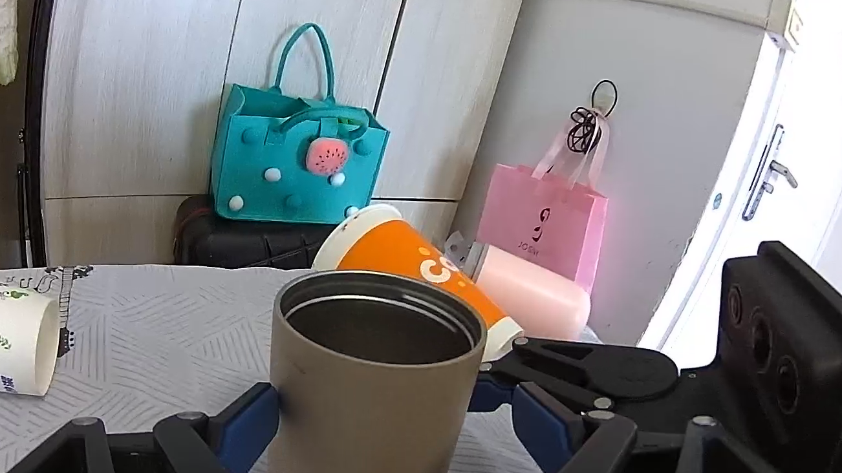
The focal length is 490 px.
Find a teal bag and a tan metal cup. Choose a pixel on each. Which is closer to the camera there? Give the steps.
Teal bag: pixel (290, 159), depth ≈ 78.2 cm
Tan metal cup: pixel (369, 404), depth ≈ 13.1 cm
Comparison: 13.1 < 78.2
Closer: tan metal cup
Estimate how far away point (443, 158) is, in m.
1.23
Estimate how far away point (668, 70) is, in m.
0.79
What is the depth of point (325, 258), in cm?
32.8
